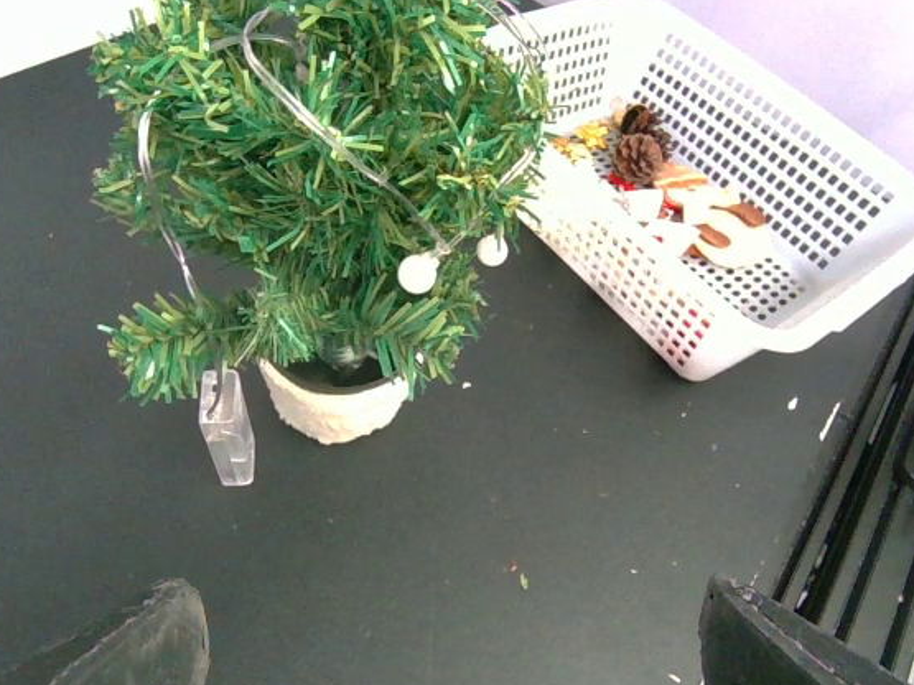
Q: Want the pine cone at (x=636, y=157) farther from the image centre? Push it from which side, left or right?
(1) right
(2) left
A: 2
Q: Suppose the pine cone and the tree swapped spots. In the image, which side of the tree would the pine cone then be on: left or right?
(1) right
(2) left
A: 2
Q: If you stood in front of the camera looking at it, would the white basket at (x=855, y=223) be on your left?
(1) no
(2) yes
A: 2
